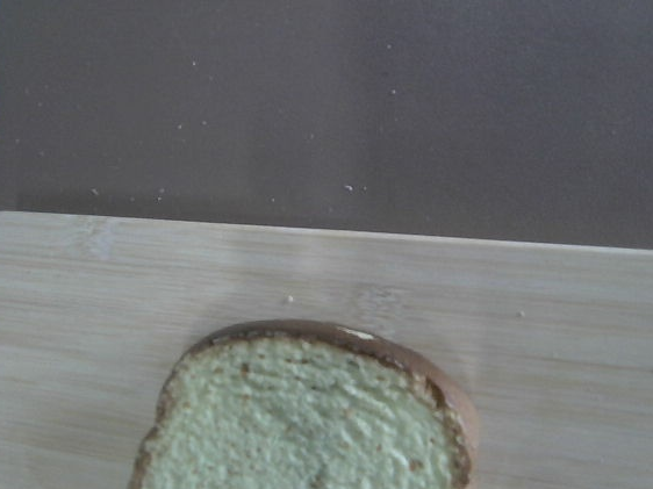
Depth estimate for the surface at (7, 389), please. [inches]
8.6in

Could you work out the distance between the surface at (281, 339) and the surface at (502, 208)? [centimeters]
8.7cm

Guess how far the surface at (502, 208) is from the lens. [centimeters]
18.4cm

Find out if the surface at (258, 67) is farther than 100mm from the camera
Yes

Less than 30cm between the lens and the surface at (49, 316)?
Yes

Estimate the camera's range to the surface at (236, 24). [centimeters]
21.2cm

